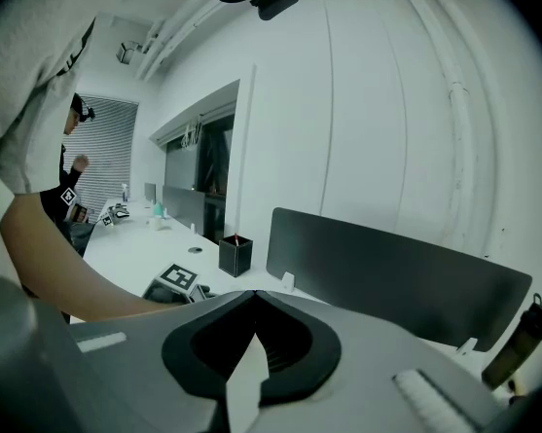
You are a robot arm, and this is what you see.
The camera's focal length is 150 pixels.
Seen from the camera, of the spot at (189, 153) and the spot at (194, 265) the further one is the spot at (189, 153).
The distance from the camera to the spot at (325, 197) is 580 mm.
The distance between the lens and the spot at (343, 190) is 539 mm.
Looking through the camera, the spot at (277, 117) is about 632 mm away.
Measured from the camera, the spot at (326, 102) is 508 mm away.
Measured from the camera, the spot at (342, 192) is 544 mm away.
